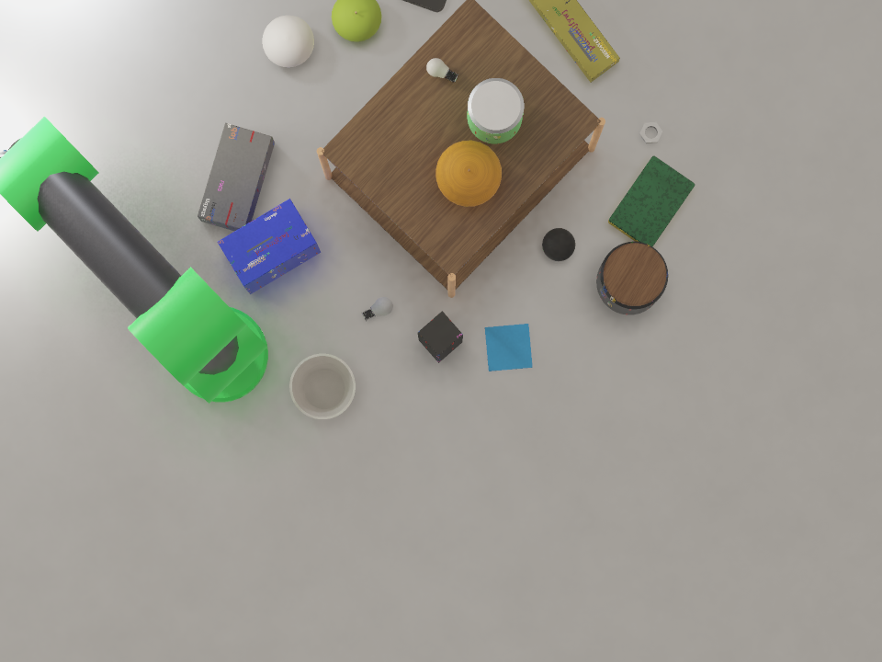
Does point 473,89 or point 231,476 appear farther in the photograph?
point 231,476

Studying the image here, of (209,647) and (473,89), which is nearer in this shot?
(473,89)

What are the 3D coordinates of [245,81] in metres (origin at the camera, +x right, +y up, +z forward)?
(-0.252, 0.322, 4.876)

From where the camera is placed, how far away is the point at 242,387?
482.0 centimetres

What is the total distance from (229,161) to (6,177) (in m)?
0.44

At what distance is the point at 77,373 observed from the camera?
15.932 feet

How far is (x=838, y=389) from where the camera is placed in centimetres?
485.4

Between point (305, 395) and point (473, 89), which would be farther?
point (305, 395)

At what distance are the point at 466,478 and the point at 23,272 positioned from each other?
628mm

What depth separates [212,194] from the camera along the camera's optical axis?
15.710 ft

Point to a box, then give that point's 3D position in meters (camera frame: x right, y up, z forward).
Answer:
[236, 177], at (-0.259, 0.194, 4.790)

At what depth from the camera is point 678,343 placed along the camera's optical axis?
4.86 metres

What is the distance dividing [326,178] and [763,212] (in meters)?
0.56

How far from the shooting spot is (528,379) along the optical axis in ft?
15.93

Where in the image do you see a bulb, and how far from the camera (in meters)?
(378, 308), 4.838 meters

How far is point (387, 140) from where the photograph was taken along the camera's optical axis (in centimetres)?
454.4

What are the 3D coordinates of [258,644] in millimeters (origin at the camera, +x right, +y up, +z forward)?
(-234, -402, 4837)

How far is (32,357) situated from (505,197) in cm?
70.8

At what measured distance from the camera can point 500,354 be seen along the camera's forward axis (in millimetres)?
4851
